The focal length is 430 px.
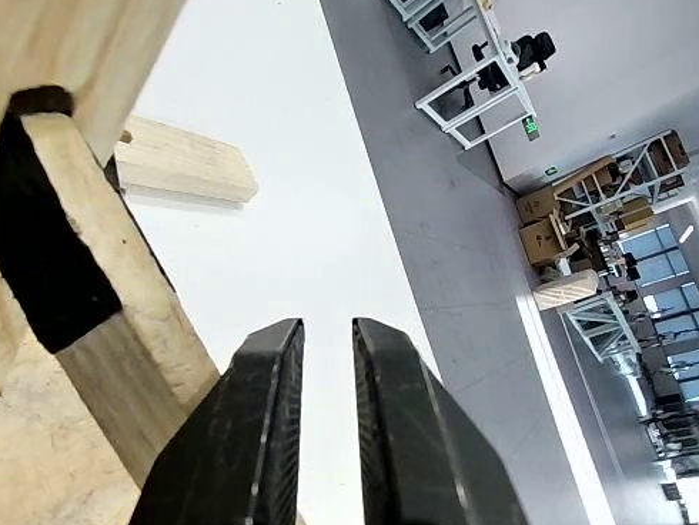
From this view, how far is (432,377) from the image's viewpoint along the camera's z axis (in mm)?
71

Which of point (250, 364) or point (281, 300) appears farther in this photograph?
point (281, 300)

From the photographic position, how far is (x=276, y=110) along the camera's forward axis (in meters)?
0.37

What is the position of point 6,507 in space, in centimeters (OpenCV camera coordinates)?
(-11.6, 8.2, 13.4)

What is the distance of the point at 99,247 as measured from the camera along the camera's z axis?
6.9 cm

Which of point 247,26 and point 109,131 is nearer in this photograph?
point 109,131

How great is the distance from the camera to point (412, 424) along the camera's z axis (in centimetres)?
6.0

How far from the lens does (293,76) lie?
414 millimetres

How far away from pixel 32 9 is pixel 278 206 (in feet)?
0.88

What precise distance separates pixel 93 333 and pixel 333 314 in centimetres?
25.9

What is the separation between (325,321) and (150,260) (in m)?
0.25

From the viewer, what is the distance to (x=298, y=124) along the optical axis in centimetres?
39.3

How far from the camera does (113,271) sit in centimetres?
6.9

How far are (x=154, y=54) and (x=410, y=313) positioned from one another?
0.37 metres

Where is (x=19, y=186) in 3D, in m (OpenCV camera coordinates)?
(-0.053, -0.012, 0.069)

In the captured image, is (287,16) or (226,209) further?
(287,16)

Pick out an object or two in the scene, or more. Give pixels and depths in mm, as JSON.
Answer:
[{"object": "crossbar", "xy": [96, 306], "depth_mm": 71}]

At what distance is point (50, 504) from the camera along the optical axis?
0.470 feet
